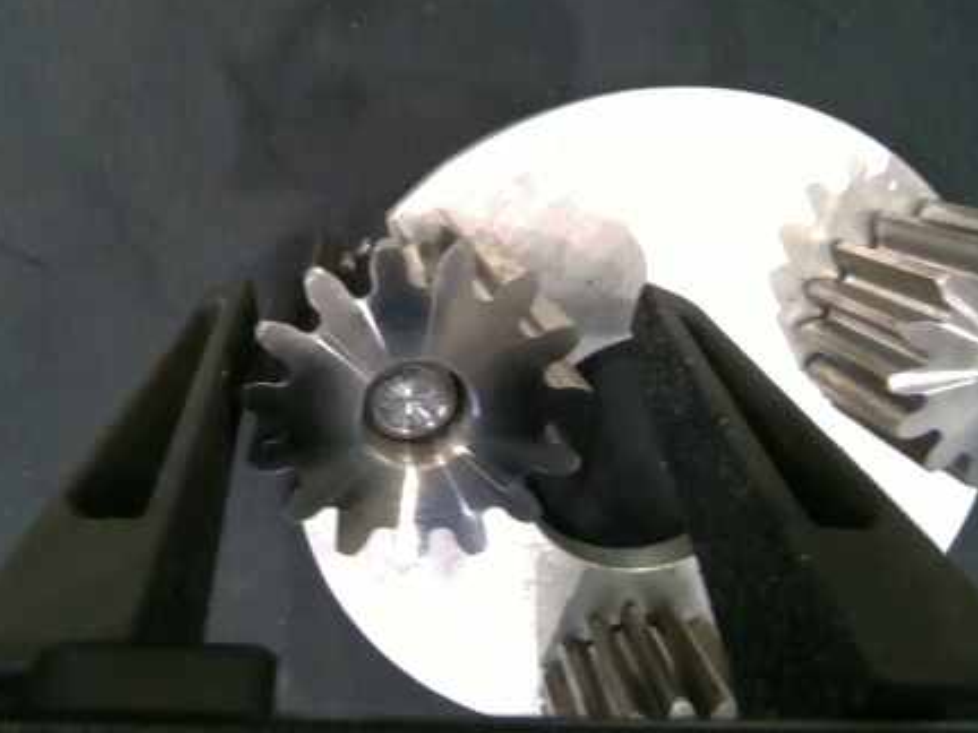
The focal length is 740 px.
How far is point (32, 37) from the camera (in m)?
0.126
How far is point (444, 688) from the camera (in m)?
0.158
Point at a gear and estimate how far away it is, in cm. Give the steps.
Location: (413, 406)
Endpoints: (245, 399), (569, 399)
Size in the image = 569 - 245 = 324 px
Real size ≈ 4.5 cm
Depth = focal length * real size / size in the image = 740 * 4.5 / 324 = 10.3 cm
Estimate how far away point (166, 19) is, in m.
0.126
